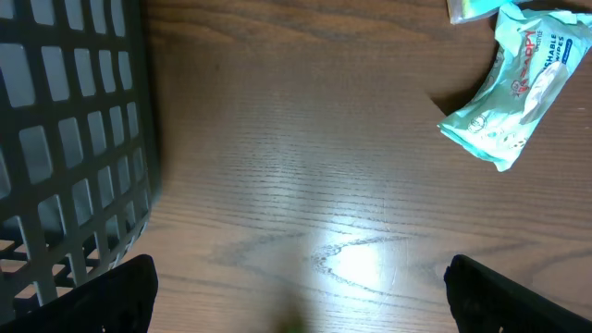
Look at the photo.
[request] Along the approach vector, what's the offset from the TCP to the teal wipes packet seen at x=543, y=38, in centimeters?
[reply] Close to 14.4 centimeters.
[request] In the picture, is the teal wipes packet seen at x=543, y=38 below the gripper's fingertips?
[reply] No.
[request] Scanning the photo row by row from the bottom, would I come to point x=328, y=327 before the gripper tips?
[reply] Yes.
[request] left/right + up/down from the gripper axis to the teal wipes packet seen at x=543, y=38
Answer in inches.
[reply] Move 6.4 inches right and 2.4 inches up.
